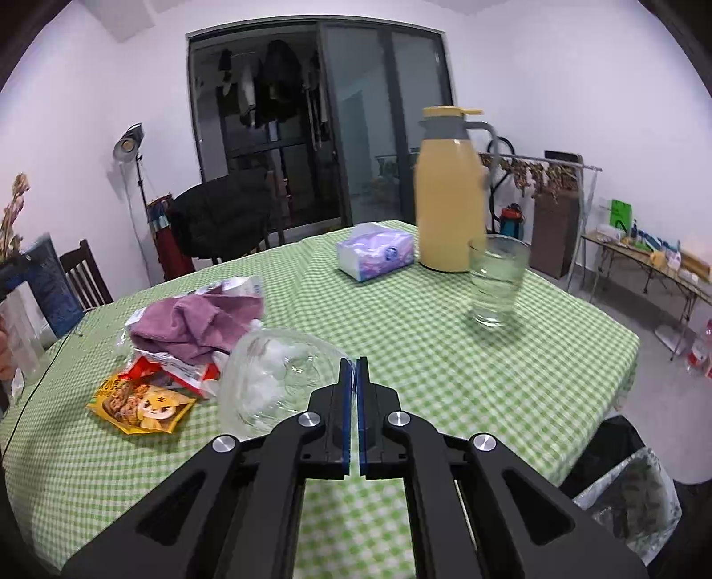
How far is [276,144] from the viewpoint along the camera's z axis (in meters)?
3.130

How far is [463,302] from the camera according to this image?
0.398 meters

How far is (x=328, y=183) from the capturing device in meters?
3.364

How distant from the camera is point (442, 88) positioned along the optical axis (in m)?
1.984

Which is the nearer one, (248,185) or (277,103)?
(248,185)

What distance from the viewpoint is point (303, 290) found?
19.69 inches

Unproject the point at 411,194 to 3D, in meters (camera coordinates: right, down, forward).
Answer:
(0.539, -0.938, 2.378)

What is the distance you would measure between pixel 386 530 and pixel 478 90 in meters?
3.236

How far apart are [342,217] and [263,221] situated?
1.237 meters

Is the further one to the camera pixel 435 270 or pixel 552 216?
pixel 552 216

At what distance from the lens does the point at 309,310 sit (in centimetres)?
43.5

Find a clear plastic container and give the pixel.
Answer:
(272, 379)

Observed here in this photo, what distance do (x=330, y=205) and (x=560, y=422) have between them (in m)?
3.622

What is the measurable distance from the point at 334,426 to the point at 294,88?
3.299m

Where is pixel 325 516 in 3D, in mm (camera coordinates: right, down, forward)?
(-22, 169, 160)

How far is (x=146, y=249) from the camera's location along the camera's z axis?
1.496 meters

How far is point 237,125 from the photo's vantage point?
283.3cm

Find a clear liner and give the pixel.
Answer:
[632, 499]

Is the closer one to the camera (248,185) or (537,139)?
(248,185)
